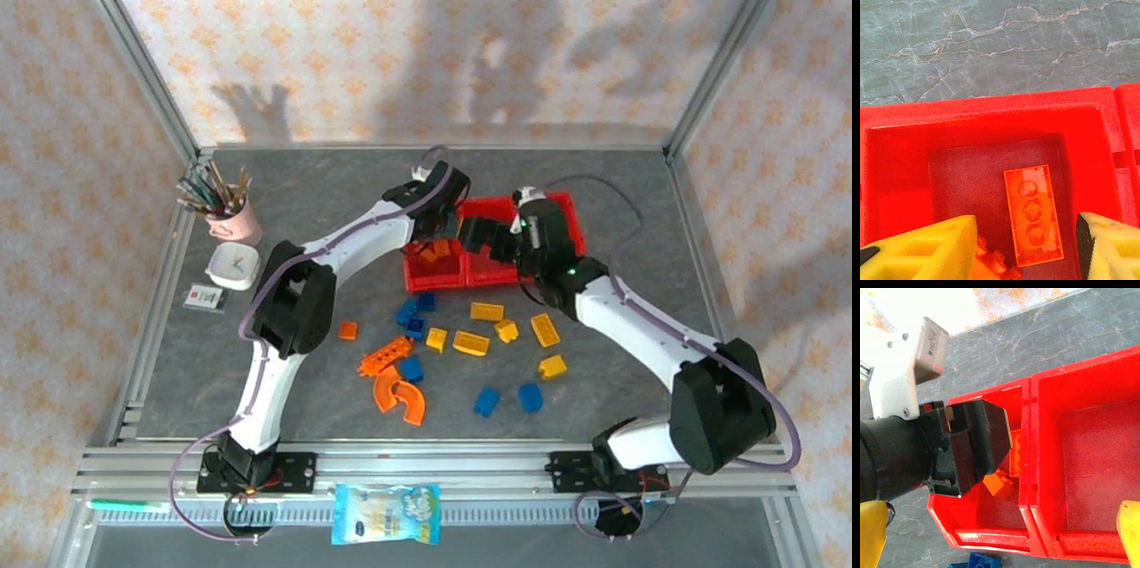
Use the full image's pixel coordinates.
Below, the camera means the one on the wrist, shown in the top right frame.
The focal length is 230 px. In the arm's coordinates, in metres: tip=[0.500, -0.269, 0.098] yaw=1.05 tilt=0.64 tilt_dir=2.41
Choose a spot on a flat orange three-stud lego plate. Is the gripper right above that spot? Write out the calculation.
Flat orange three-stud lego plate: at (1033, 214)
Where the gripper would land: (1012, 208)
Error right in the picture ~ 0.014 m
Error up in the picture ~ -0.005 m
Picture right, in the arm's axes = (cos(yaw), sin(yaw)) = (cos(1.05), sin(1.05)) = (0.498, 0.867)
Picture up, in the arm's axes = (-sin(yaw), cos(yaw)) = (-0.867, 0.498)
Move = error right * picture right + error up * picture up = 0.014 * (0.498, 0.867) + (-0.005) * (-0.867, 0.498) = (0.011, 0.010) m
New position = tip + move = (0.500, -0.269) + (0.011, 0.010) = (0.511, -0.259) m
Length of the move = sqrt(0.011**2 + 0.010**2) = 0.015 m
Lined up (within 0.02 m)? 0.015 < 0.02, so yes
